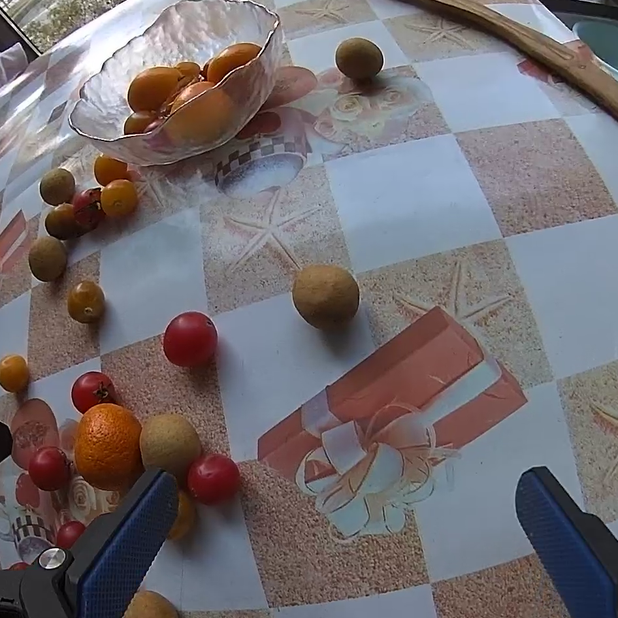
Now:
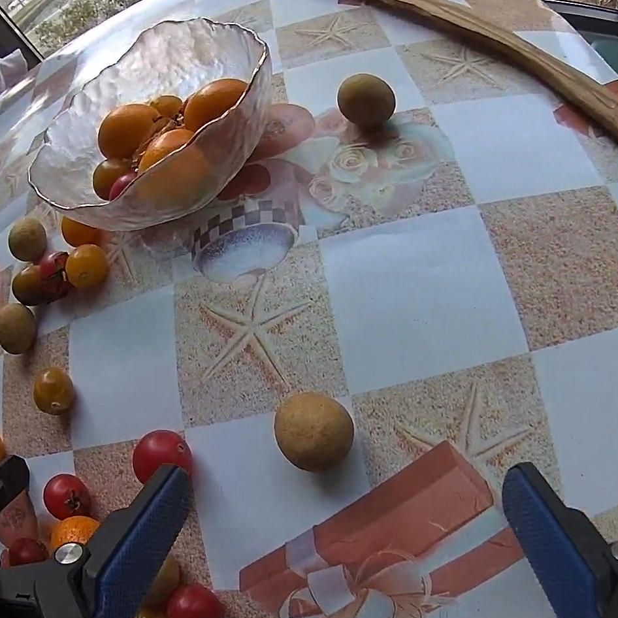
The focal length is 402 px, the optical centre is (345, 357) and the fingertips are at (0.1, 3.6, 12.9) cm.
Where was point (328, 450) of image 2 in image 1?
[339, 302]
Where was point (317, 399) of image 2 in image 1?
[328, 267]
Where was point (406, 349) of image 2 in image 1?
[400, 237]
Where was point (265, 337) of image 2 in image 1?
[281, 235]
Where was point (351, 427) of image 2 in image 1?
[357, 292]
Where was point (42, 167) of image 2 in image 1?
[80, 116]
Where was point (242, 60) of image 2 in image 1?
[253, 31]
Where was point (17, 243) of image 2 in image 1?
[49, 188]
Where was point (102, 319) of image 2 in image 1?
[132, 240]
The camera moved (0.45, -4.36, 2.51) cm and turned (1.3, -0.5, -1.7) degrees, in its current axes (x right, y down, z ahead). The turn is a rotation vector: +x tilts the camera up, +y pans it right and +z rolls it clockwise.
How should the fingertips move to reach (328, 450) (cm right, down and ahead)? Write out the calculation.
In image 1: (339, 302)
Lens distortion: small
Without the rotation = (339, 302) rotated by (-1.3, 0.5, 1.7) degrees = (344, 311)
Shift in y = 311 - 450 = -139 px
Pixels from centre = 311 - 357 = -46 px
Depth = (focal length * move down - pixels from centre * move ahead) / shift = (402 * (-4.36) - (-46) * 2.51) / (-139) = (-1752.72 - (-115.46)) / (-139) = -1637.26 / (-139) = 11.8 cm
Right of the camera = (x - centre x) * depth / focal length = (328 - 345) * 11.8 / 402 = -0.5 cm
Down from the camera = (y - centre y) * depth / focal length = (450 - 357) * 11.8 / 402 = 2.7 cm
From the fingertips = (right, down, depth) - fingertips = (-0.5, 2.7, 11.8) - (0.1, 3.6, 12.9) = (-0.6, -0.9, -1.1) cm
Is that point where the fingertips would close? maybe
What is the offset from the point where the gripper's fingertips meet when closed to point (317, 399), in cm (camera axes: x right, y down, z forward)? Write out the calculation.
In image 1: (328, 267)
Lens distortion: small
Without the rotation = (328, 267) rotated by (-1.3, 0.5, 1.7) degrees = (334, 276)
Shift in y = 276 - 399 = -123 px
Pixels from centre = 276 - 357 = -81 px
Depth = (focal length * move down - pixels from centre * move ahead) / shift = (402 * (-4.36) - (-81) * 2.51) / (-123) = (-1752.72 - (-203.31)) / (-123) = -1549.41 / (-123) = 12.6 cm
Right of the camera = (x - centre x) * depth / focal length = (317 - 345) * 12.6 / 402 = -0.9 cm
Down from the camera = (y - centre y) * depth / focal length = (399 - 357) * 12.6 / 402 = 1.3 cm
From the fingertips = (right, down, depth) - fingertips = (-0.9, 1.3, 12.6) - (0.1, 3.6, 12.9) = (-1.0, -2.3, -0.3) cm
Is that point where the fingertips would close? no
